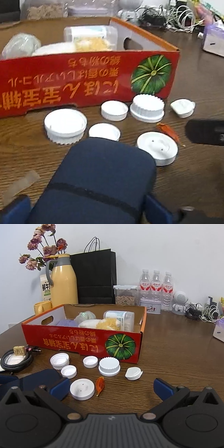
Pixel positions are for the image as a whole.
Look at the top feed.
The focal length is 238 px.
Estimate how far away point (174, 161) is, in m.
0.215
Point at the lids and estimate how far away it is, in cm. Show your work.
Pixel: (64, 124)
Edge pixels: (44, 126), (86, 126)
Apparent size = 86 - 44 = 42 px
Real size ~ 4.0 cm
Depth = focal length * real size / apparent size = 238 * 4.0 / 42 = 22.7 cm
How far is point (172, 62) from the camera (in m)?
0.273
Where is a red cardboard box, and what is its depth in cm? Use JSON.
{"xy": [39, 96], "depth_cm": 24.9}
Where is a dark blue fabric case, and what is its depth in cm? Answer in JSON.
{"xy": [96, 191], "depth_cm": 14.5}
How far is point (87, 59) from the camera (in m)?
0.238
